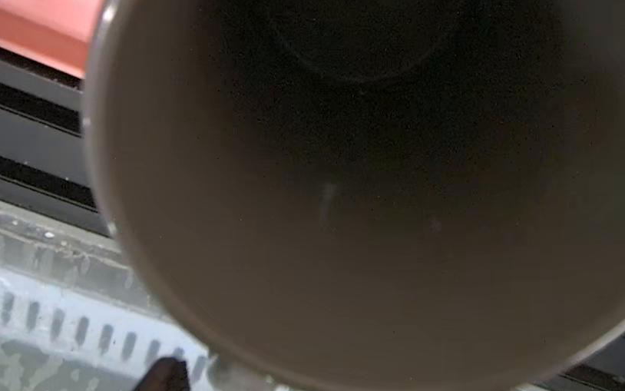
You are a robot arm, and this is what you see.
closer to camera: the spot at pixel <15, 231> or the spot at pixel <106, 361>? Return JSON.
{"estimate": "spot at pixel <15, 231>"}
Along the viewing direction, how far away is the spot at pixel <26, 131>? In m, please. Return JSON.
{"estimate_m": 0.196}
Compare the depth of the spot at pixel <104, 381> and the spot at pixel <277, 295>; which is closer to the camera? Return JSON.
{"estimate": "spot at pixel <277, 295>"}
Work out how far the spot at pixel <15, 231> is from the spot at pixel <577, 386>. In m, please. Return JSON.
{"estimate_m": 0.254}
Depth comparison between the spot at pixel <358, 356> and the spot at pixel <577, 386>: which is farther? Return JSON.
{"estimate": "spot at pixel <577, 386>"}
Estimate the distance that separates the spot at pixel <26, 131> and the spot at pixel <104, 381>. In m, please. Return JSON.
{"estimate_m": 0.122}
